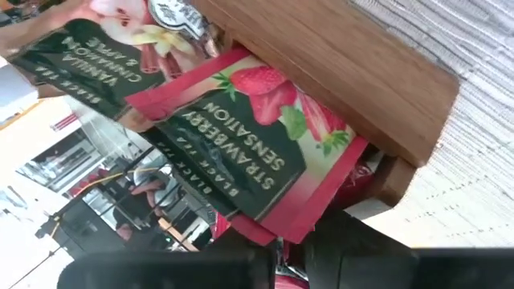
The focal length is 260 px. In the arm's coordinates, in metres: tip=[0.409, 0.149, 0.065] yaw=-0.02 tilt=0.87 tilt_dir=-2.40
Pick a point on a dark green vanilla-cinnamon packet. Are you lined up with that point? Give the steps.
Dark green vanilla-cinnamon packet: at (84, 48)
Where the gripper would land, going straight down: (359, 107)
Offset right in the picture ≈ -0.070 m
Offset up in the picture ≈ 0.051 m
Picture right, in the arm's axes = (cos(yaw), sin(yaw)) = (cos(-0.02), sin(-0.02)) = (1.000, -0.020)
Picture up, in the arm's axes = (-sin(yaw), cos(yaw)) = (0.020, 1.000)
Move = offset right × picture right + offset up × picture up = -0.070 × (1.000, -0.020) + 0.051 × (0.020, 1.000) = (-0.069, 0.052) m
Goal = tip + move = (0.409, 0.149) + (-0.069, 0.052) = (0.340, 0.201) m
Length of the move = √((-0.069)² + 0.052²) = 0.086 m
Lined up (within 0.02 m)? 0.086 ≥ 0.02, so no
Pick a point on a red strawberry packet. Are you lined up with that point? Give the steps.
Red strawberry packet: at (250, 148)
Where the gripper would land, going straight down: (359, 107)
Offset right in the picture ≈ -0.006 m
Offset up in the picture ≈ 0.038 m (measured in the arm's xy plane; from this camera angle, the point appears below the landing spot)
Picture right, in the arm's axes = (cos(yaw), sin(yaw)) = (cos(-0.02), sin(-0.02)) = (1.000, -0.020)
Picture up, in the arm's axes = (-sin(yaw), cos(yaw)) = (0.020, 1.000)
Move = offset right × picture right + offset up × picture up = -0.006 × (1.000, -0.020) + 0.038 × (0.020, 1.000) = (-0.005, 0.038) m
Goal = tip + move = (0.409, 0.149) + (-0.005, 0.038) = (0.404, 0.187) m
Length of the move = √((-0.005)² + 0.038²) = 0.038 m
Lined up (within 0.02 m)? 0.038 ≥ 0.02, so no
